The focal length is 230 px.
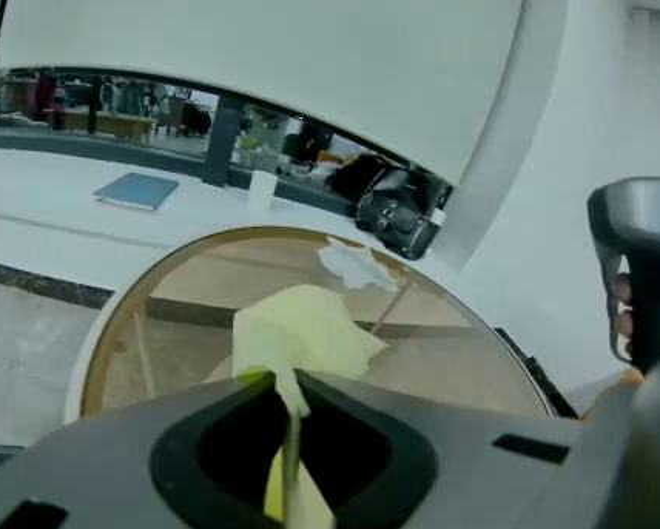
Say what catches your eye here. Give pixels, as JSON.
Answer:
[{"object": "yellow paper", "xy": [299, 329]}]

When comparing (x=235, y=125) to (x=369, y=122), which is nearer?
(x=235, y=125)

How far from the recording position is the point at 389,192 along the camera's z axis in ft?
2.623

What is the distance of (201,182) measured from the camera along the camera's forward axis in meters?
0.631

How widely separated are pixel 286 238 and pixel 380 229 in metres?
0.469

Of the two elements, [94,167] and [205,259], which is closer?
[205,259]

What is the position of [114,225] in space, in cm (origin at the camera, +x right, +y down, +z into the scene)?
(-48.8, -8.9, 39.3)

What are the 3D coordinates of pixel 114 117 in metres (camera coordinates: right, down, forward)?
(-1.452, -1.045, 1.028)

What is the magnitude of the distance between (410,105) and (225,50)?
57.5cm

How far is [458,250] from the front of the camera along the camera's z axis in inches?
36.49

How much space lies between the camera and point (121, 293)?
0.510 feet

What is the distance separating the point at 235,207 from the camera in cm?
58.6

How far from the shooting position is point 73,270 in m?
0.407

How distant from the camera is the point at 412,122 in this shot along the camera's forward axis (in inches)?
27.65

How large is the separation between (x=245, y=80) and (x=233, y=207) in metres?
0.346

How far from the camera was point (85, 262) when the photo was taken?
0.413m

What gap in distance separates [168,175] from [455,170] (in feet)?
3.440
